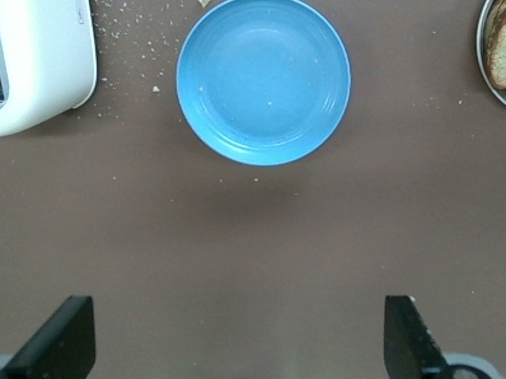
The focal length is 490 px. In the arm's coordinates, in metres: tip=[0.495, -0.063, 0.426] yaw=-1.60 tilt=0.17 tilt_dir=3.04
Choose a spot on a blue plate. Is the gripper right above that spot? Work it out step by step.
Blue plate: pixel (263, 66)
Going straight down, the gripper lands at: (268, 78)
Error right in the image ≈ -0.004 m
Error up in the image ≈ 0.015 m
Image right, in the arm's axes = (cos(yaw), sin(yaw)) = (cos(-1.60), sin(-1.60)) = (-0.029, -1.000)
Image up, in the arm's axes = (-sin(yaw), cos(yaw)) = (1.000, -0.029)
Move = error right * image right + error up * image up = -0.004 * (-0.029, -1.000) + 0.015 * (1.000, -0.029) = (0.015, 0.004) m
New position = tip + move = (0.495, -0.063) + (0.015, 0.004) = (0.510, -0.059) m
Distance to move = sqrt(0.015^2 + 0.004^2) = 0.016 m
Lined up (within 0.02 m)? 0.016 < 0.02, so yes
